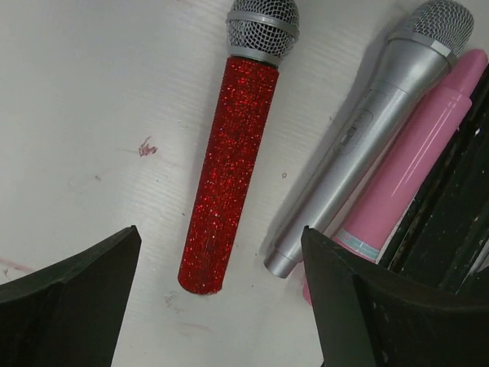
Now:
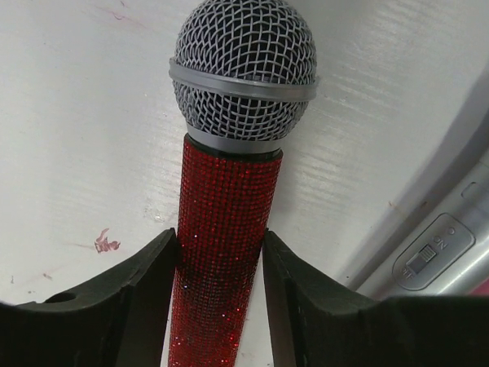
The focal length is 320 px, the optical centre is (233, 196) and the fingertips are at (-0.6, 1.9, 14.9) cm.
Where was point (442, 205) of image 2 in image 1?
[357, 106]
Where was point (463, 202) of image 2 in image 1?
[367, 100]
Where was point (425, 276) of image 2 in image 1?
[351, 144]
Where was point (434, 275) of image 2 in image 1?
[355, 141]
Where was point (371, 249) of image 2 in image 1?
[319, 153]
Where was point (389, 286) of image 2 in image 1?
[332, 158]
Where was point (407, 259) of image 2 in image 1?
[341, 139]
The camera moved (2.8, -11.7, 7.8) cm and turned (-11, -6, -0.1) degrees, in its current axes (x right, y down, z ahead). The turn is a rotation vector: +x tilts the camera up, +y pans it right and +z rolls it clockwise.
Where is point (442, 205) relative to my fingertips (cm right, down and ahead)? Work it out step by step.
Same point in image 1: (357, 106)
Lens distortion: small
Corrected for the turn = (357, 106) rotated by (11, 6, 0.1) degrees = (410, 28)
Disparity in y = 28 − 205 = -177 px
Pixels from centre = 28 − 196 = -168 px
Depth = (focal length × move down − pixels from centre × move ahead) / disparity = (320 × (-11.7) − (-168) × 7.8) / (-177) = (-3744 − (-1310.4)) / (-177) = -2433.6 / (-177) = 13.7 cm
Right of the camera ≈ 9.1 cm
Down from the camera ≈ 0.4 cm
Offset = (right, down, depth) − fingertips = (9.1, 0.4, 13.7) − (-0.6, 1.9, 14.9) = (9.7, -1.5, -1.2) cm
Between the fingers? no
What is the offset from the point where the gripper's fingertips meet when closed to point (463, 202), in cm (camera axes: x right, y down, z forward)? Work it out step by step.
Same point in image 1: (367, 100)
Lens distortion: small
Corrected for the turn = (367, 100) rotated by (11, 6, 0.1) degrees = (422, 21)
Disparity in y = 21 − 202 = -181 px
Pixels from centre = 21 − 196 = -175 px
Depth = (focal length × move down − pixels from centre × move ahead) / disparity = (320 × (-11.7) − (-175) × 7.8) / (-181) = (-3744 − (-1365)) / (-181) = -2379 / (-181) = 13.1 cm
Right of the camera = (x − centre x) × depth / focal length = (463 − 233) × 13.1 / 320 = 9.4 cm
Down from the camera = (y − centre y) × depth / focal length = (202 − 196) × 13.1 / 320 = 0.2 cm
Offset = (right, down, depth) − fingertips = (9.4, 0.2, 13.1) − (-0.6, 1.9, 14.9) = (10.0, -1.7, -1.8) cm
Between the fingers? no
